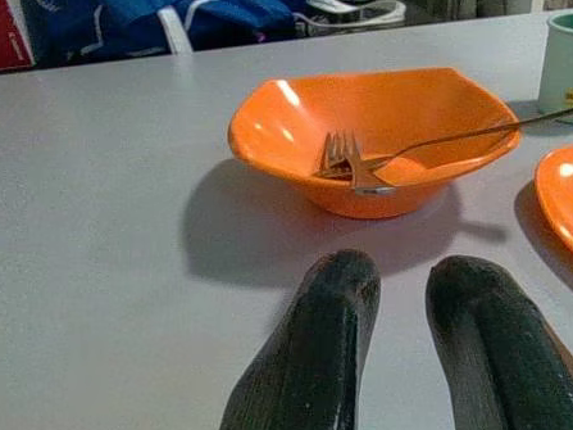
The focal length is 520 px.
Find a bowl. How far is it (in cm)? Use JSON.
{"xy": [368, 141], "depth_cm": 40.3}
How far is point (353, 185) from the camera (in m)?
0.269
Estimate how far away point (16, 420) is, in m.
0.220
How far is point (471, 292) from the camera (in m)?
0.083
